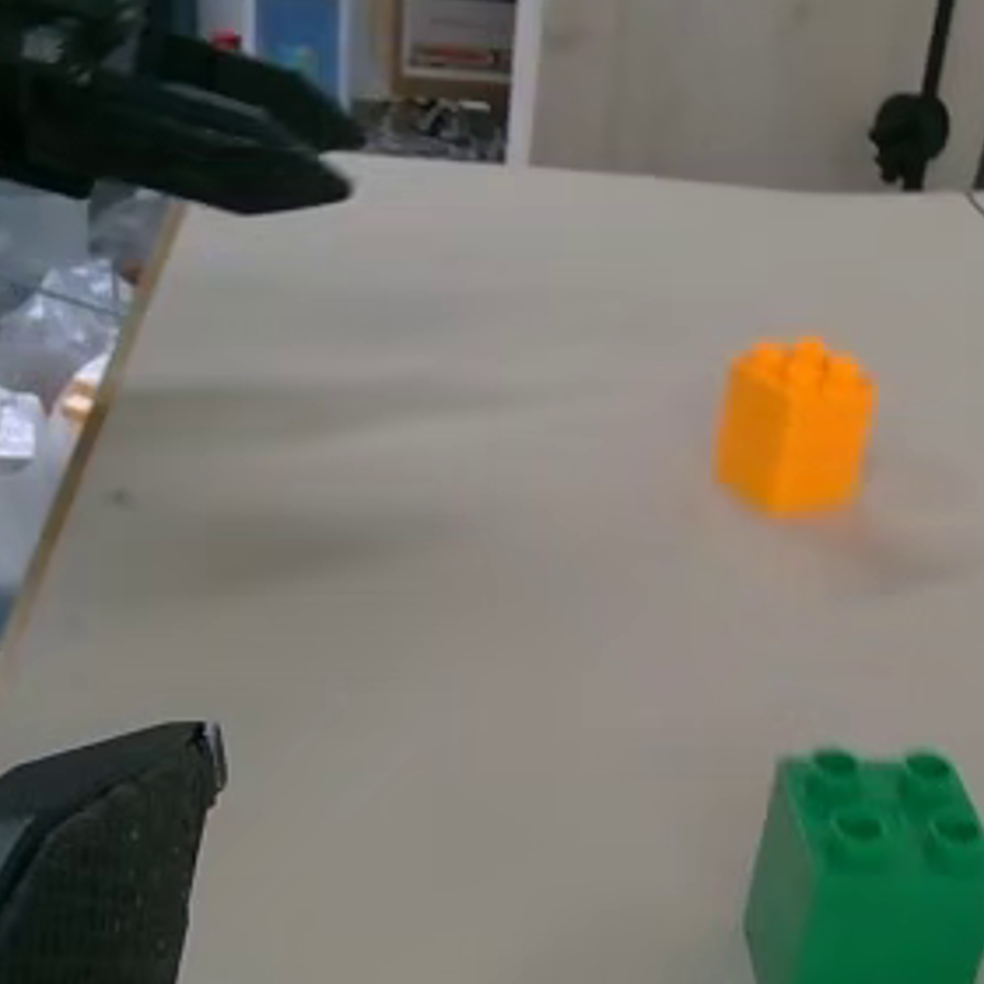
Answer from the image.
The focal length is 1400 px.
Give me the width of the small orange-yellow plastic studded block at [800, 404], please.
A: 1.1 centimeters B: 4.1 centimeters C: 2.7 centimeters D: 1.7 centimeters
B: 4.1 centimeters
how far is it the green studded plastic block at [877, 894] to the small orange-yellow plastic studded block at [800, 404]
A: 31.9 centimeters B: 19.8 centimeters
B: 19.8 centimeters
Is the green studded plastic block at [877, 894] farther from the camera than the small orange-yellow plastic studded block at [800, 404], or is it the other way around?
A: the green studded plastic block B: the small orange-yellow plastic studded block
B: the small orange-yellow plastic studded block
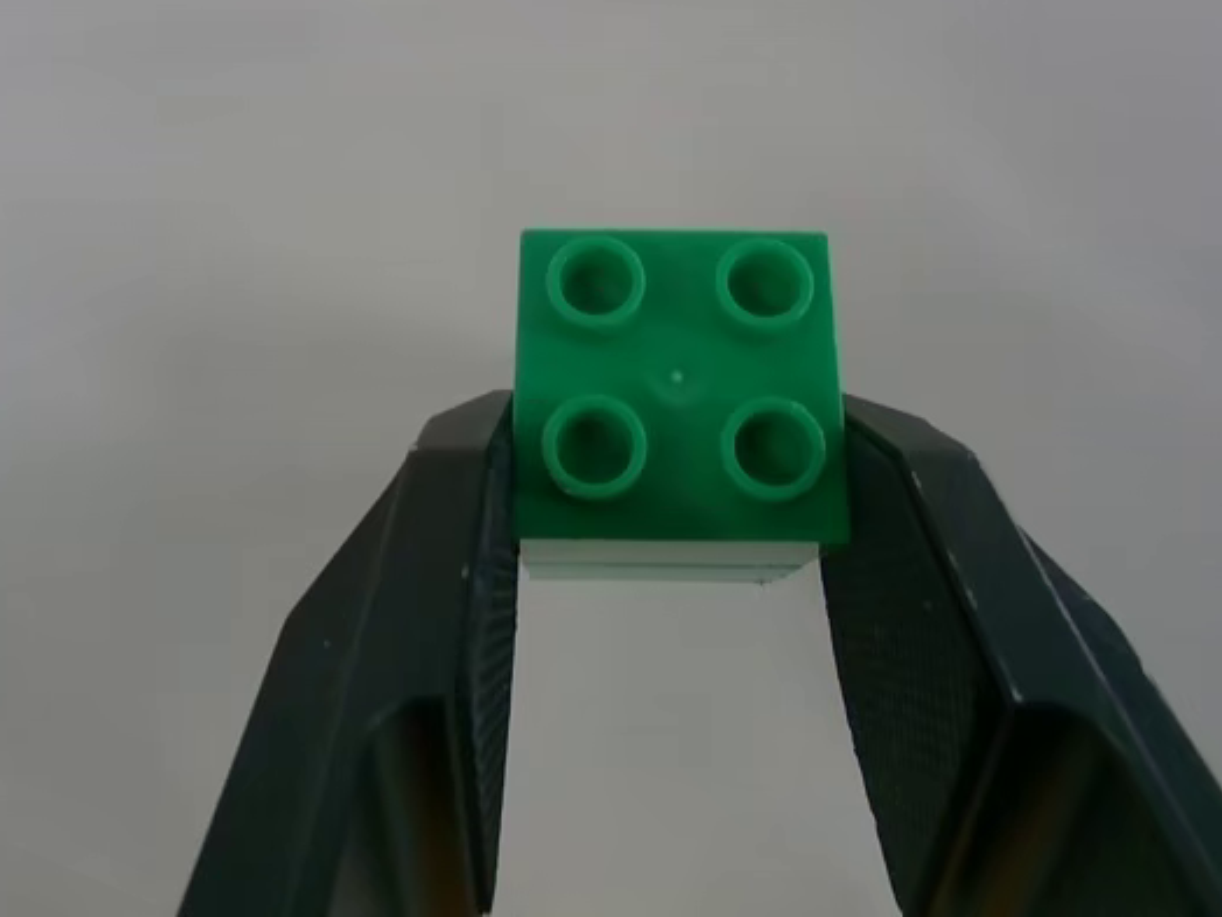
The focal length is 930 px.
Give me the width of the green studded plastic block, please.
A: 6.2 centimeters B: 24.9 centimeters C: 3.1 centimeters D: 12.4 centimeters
C: 3.1 centimeters
